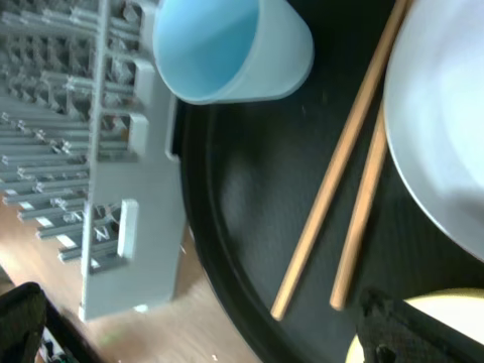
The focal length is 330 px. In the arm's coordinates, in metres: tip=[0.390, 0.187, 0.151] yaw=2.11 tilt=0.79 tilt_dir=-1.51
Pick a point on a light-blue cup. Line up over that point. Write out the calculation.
Light-blue cup: at (234, 44)
Spot straight below the gripper: (359, 220)
Offset right in the picture ≈ -0.070 m
Offset up in the picture ≈ 0.113 m
Picture right, in the arm's axes = (cos(yaw), sin(yaw)) = (cos(2.11), sin(2.11)) = (-0.513, 0.858)
Picture up, in the arm's axes = (-sin(yaw), cos(yaw)) = (-0.858, -0.513)
Move = offset right * picture right + offset up * picture up = -0.070 * (-0.513, 0.858) + 0.113 * (-0.858, -0.513) = (-0.061, -0.118) m
Goal = tip + move = (0.390, 0.187) + (-0.061, -0.118) = (0.329, 0.069) m
Distance to move = sqrt((-0.061)^2 + (-0.118)^2) = 0.133 m
Lined up to begin with (within 0.02 m)? 0.133 >= 0.02, so no
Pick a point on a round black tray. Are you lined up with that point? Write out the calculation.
Round black tray: at (258, 145)
Spot straight below the gripper: (359, 220)
Offset right in the picture ≈ -0.078 m
Offset up in the picture ≈ 0.048 m
Picture right, in the arm's axes = (cos(yaw), sin(yaw)) = (cos(2.11), sin(2.11)) = (-0.513, 0.858)
Picture up, in the arm's axes = (-sin(yaw), cos(yaw)) = (-0.858, -0.513)
Move = offset right * picture right + offset up * picture up = -0.078 * (-0.513, 0.858) + 0.048 * (-0.858, -0.513) = (-0.001, -0.092) m
Goal = tip + move = (0.390, 0.187) + (-0.001, -0.092) = (0.389, 0.095) m
Distance to move = sqrt((-0.001)^2 + (-0.092)^2) = 0.092 m
Lined up (within 0.02 m)? 0.092 >= 0.02, so no
